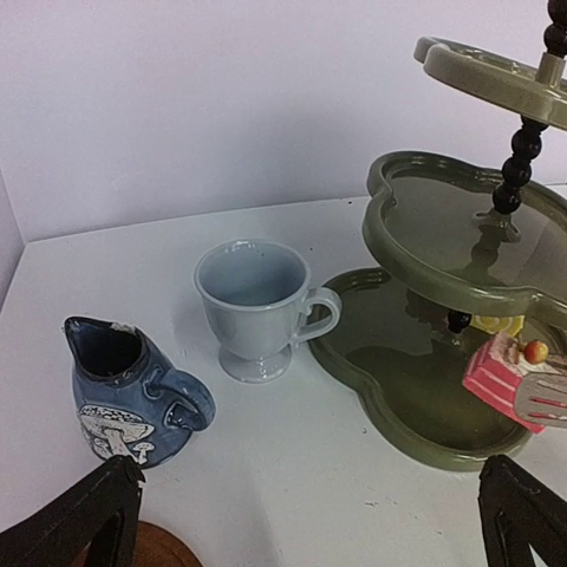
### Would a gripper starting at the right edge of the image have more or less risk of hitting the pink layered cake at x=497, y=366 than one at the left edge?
more

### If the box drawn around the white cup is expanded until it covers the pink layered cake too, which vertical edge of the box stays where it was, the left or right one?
left

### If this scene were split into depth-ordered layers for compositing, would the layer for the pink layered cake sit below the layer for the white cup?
no

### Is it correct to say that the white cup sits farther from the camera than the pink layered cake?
yes

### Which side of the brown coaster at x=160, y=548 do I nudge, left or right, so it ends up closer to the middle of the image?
left

